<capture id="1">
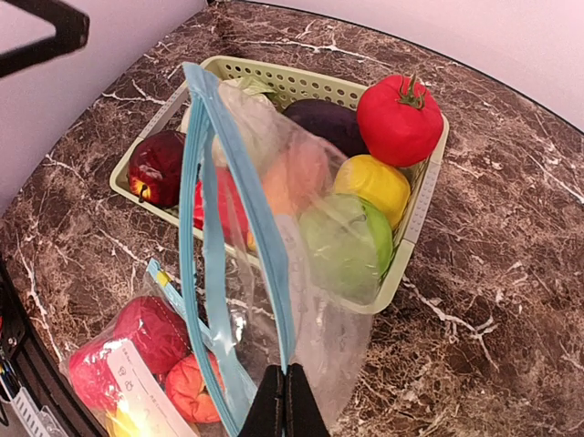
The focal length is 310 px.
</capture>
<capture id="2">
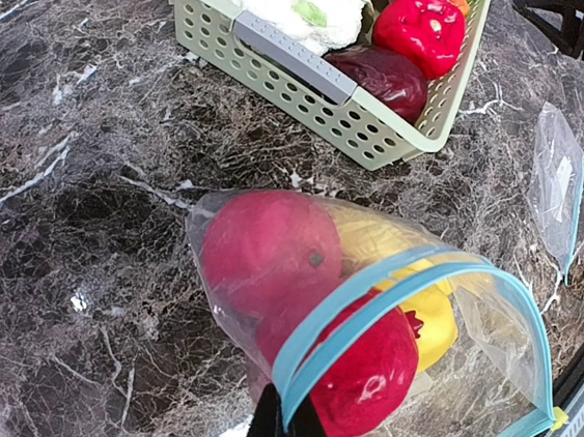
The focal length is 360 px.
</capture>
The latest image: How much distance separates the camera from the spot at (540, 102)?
It's roughly 383 mm from the lens.
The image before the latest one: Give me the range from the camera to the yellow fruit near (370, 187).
I'd estimate 257 mm.
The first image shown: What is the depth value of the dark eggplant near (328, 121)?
Somewhere near 292 mm.
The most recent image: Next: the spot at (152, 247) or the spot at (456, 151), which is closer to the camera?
The spot at (152, 247), it seems.
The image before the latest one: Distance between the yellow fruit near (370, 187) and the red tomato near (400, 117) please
~64 mm
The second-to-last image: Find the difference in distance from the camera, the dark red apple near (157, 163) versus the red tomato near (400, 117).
Roughly 43 mm farther from the camera.
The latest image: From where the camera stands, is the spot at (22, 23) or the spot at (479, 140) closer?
The closer one is the spot at (22, 23).
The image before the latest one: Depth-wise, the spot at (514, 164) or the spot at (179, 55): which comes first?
The spot at (514, 164) is the nearer one.
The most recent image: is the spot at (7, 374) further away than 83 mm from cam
Yes.
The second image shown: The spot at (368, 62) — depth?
Maybe 215 mm.
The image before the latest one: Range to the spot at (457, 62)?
It's 417 mm away.
